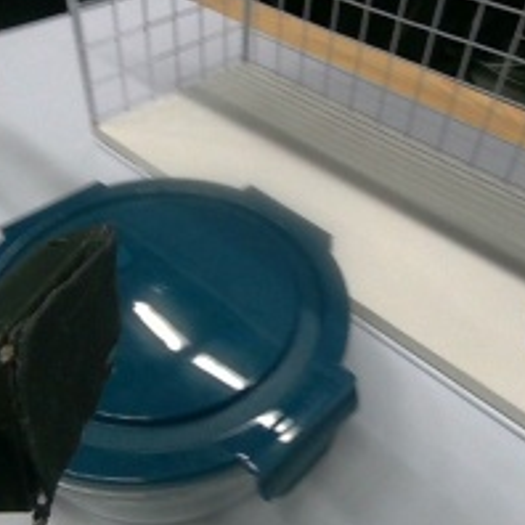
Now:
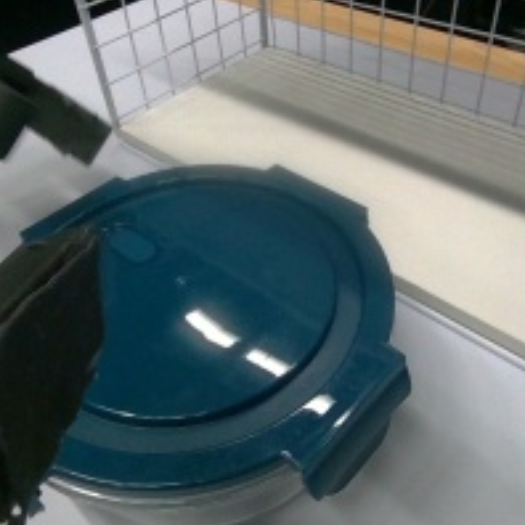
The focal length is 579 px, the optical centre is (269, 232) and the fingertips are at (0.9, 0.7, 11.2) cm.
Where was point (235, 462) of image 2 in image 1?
[194, 462]
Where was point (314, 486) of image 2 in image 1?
[265, 488]
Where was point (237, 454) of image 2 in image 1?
[196, 455]
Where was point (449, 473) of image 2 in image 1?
[386, 484]
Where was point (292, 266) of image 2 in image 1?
[260, 285]
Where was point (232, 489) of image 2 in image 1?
[189, 486]
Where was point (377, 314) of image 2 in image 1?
[333, 336]
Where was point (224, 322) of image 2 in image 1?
[193, 331]
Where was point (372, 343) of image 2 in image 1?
[326, 362]
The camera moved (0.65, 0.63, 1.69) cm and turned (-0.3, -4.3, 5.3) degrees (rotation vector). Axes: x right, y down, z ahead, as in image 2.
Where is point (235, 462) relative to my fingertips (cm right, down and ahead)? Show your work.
In image 1: (194, 462)
Lens distortion: small
With the camera's turn undone = (194, 462) rotated by (0.3, 4.3, -5.3) degrees = (259, 461)
Disparity in x = 259 - 235 = 24 px
Pixels from centre = 259 - 269 = -10 px
Depth = (focal length · move right - pixels from centre · move ahead) / disparity = (579 · 0.65 - (-10) · 1.69) / 24 = (376.35 - (-16.9)) / 24 = 393.25 / 24 = 16.4 cm
Right of the camera = (x - centre x) · depth / focal length = (235 - 269) · 16.4 / 579 = -1.0 cm
Down from the camera = (y - centre y) · depth / focal length = (462 - 232) · 16.4 / 579 = 6.5 cm
Offset = (right, down, depth) - fingertips = (-1.0, 6.5, 16.4) - (0.9, 0.7, 11.2) = (-1.9, 5.8, 5.2) cm
Is that point where the fingertips would close? no
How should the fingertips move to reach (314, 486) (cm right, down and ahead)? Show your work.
In image 1: (265, 488)
Lens distortion: small
With the camera's turn undone = (265, 488) rotated by (0.3, 4.3, -5.3) degrees = (332, 483)
Disparity in x = 332 - 314 = 18 px
Pixels from centre = 332 - 269 = 63 px
Depth = (focal length · move right - pixels from centre · move ahead) / disparity = (579 · 0.65 - 63 · 1.69) / 18 = (376.35 - 106.47) / 18 = 269.88 / 18 = 15.0 cm
Right of the camera = (x - centre x) · depth / focal length = (314 - 269) · 15.0 / 579 = 1.2 cm
Down from the camera = (y - centre y) · depth / focal length = (486 - 232) · 15.0 / 579 = 6.6 cm
Offset = (right, down, depth) - fingertips = (1.2, 6.6, 15.0) - (0.9, 0.7, 11.2) = (0.3, 5.9, 3.8) cm
Is that point where the fingertips would close? no
